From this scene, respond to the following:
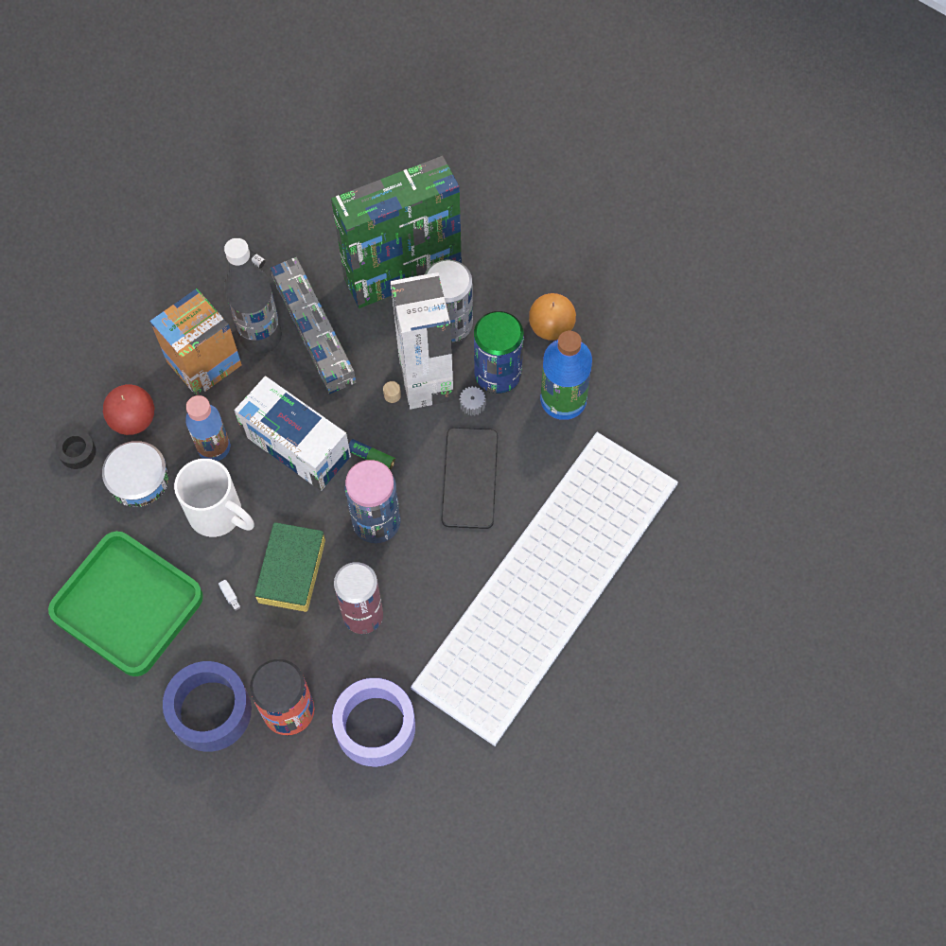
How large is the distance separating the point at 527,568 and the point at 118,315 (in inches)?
27.29

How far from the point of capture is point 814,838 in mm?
1897

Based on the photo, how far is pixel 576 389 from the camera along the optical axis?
204.3 centimetres

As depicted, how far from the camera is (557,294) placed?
2143mm

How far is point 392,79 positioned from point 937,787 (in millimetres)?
1287

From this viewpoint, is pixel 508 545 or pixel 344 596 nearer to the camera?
pixel 344 596

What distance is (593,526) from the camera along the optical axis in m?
2.043

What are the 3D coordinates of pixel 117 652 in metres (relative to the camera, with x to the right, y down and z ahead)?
(-0.459, 0.231, 1.995)

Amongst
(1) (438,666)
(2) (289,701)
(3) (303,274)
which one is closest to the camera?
(2) (289,701)

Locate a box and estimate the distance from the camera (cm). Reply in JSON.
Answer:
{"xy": [423, 340], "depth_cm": 195.8}

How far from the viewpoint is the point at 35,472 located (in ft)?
6.888

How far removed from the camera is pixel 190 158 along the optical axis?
2.299 m

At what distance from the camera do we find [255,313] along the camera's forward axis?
2067 millimetres

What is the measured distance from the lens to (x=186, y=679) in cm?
193.6

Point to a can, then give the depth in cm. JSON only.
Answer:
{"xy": [135, 474], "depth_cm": 205.9}

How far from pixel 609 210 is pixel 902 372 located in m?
0.479

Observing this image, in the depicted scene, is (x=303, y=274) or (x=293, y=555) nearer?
(x=293, y=555)

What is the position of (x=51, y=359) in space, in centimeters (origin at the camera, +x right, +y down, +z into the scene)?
(-59.1, -16.0, 216.8)

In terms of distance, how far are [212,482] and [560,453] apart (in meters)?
0.471
